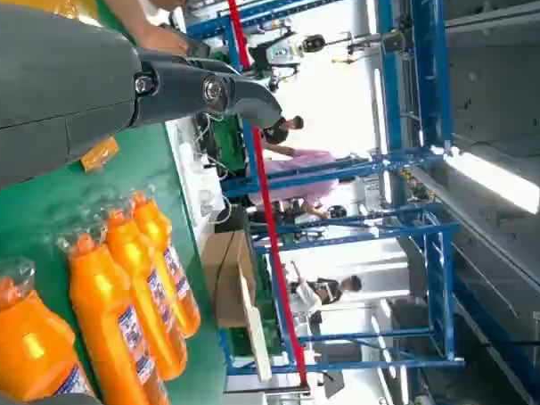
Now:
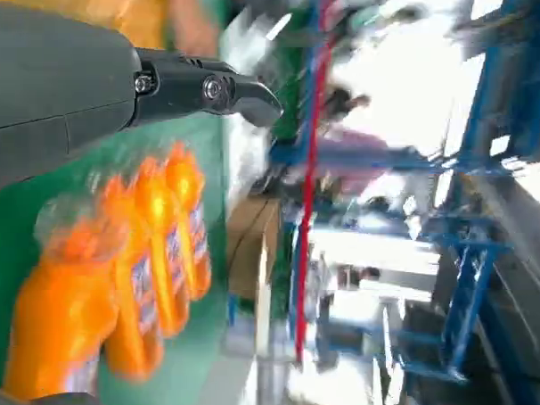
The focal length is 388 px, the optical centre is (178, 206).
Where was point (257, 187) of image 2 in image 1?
[222, 220]
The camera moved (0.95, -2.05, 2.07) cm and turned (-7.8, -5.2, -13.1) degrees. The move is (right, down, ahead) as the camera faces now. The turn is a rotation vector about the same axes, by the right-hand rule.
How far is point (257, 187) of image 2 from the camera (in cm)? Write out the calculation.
Same point in image 1: (222, 220)
Lens distortion: small
Corrected for the turn = (222, 220) rotated by (7.8, 5.2, 13.1) degrees = (260, 181)
Parallax in y = 181 - 187 = -6 px, too small to triangulate
Depth by eye ≈ 124.0 cm
